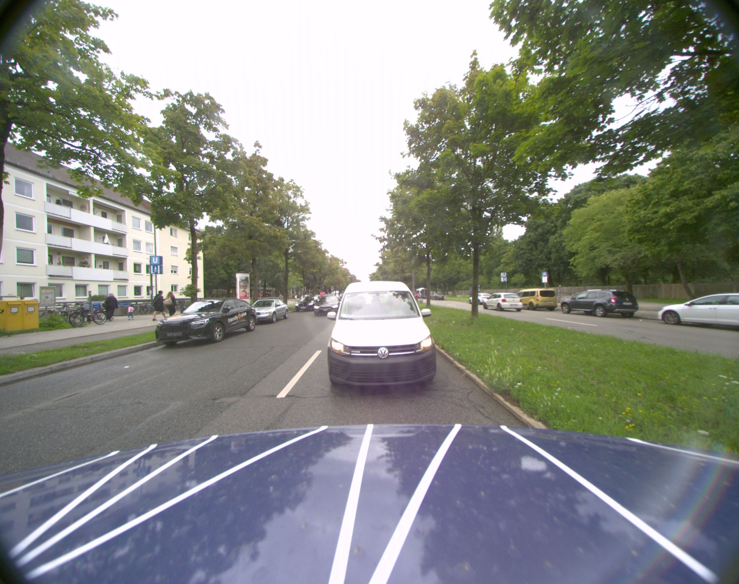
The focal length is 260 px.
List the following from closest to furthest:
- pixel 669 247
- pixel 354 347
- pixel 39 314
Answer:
pixel 354 347, pixel 39 314, pixel 669 247

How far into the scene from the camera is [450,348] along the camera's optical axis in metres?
6.38

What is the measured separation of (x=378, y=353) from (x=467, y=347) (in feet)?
12.0

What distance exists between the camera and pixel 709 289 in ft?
86.3

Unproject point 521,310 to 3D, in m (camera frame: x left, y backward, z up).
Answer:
(-10.61, -18.29, -1.11)

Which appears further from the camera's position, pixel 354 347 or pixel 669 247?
pixel 669 247

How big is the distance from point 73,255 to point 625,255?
57.6m

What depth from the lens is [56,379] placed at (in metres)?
6.05

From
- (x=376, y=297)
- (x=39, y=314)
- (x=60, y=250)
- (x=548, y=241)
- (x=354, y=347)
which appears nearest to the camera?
(x=354, y=347)

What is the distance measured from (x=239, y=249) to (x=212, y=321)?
9.82 m

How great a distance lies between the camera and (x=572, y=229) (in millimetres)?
35771

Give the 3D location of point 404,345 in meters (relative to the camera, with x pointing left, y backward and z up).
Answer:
(-0.51, -3.89, -0.76)

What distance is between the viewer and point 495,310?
21.8 meters

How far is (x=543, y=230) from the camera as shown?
52.5 m

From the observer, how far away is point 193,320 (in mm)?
8540

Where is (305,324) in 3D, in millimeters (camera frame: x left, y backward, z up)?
(3742, -14881, -1667)

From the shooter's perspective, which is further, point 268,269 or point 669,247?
point 268,269

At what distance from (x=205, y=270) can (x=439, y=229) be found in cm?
5513

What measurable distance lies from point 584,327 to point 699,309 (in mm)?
4625

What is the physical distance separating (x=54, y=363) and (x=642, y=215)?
1101 inches

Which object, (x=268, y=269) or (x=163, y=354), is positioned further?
(x=268, y=269)

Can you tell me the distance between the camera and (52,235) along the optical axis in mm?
24114

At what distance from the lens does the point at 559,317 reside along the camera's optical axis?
16048 millimetres
